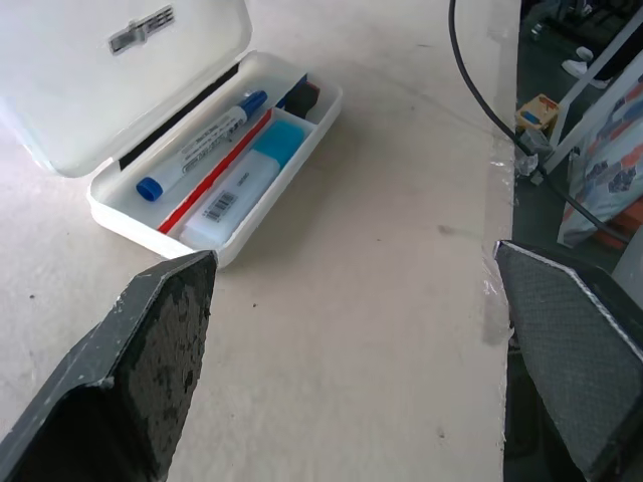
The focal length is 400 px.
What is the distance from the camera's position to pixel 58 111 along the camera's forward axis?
0.193 m

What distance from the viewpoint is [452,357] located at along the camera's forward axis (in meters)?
0.209

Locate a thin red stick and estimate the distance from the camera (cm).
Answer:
[216, 173], 24.6 cm

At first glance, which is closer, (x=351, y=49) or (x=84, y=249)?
(x=84, y=249)

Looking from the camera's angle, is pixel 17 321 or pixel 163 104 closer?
pixel 17 321

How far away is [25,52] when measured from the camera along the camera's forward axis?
17.9 centimetres

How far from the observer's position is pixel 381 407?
0.185 m

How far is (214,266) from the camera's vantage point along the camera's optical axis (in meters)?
0.101

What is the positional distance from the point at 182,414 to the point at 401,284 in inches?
6.68

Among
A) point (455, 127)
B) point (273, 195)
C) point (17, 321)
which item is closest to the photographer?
point (17, 321)

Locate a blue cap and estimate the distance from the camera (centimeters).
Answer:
(253, 102), 29.2 centimeters

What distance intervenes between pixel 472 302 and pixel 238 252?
0.139m

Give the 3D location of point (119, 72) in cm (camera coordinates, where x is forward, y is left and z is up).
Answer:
(22.2, 11.6, 9.6)

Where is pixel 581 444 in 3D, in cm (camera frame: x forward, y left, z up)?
(6.8, -4.5, -3.5)

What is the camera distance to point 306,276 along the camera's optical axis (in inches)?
8.67

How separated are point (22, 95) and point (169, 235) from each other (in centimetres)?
9.1

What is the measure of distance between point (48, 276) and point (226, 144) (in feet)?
0.441

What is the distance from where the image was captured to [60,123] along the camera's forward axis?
19.5cm

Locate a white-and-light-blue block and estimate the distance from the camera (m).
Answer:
(246, 182), 0.248 m

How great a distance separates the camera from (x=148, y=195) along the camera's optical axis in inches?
8.85
